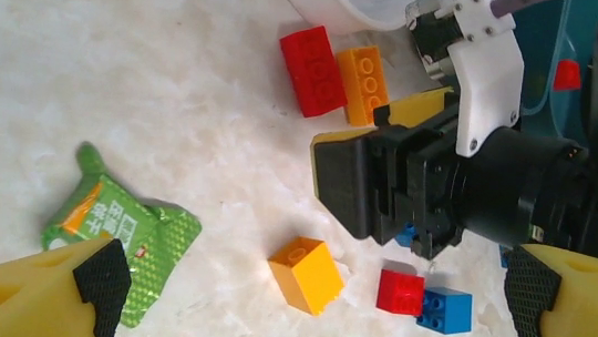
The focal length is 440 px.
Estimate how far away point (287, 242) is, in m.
0.321
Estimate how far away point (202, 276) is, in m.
0.280
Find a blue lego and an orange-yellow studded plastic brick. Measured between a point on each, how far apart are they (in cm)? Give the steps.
Blue lego: pixel (445, 306), depth ≈ 37.1 cm
Orange-yellow studded plastic brick: pixel (305, 272), depth ≈ 29.1 cm
Difference across the image ≈ 13.4 cm
Depth difference = 37.1 - 29.1 = 8.0 cm
Distance = sqrt(difference across the image^2 + depth difference^2) = sqrt(13.4^2 + 8.0^2) = 15.6 cm
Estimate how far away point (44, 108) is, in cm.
23.9
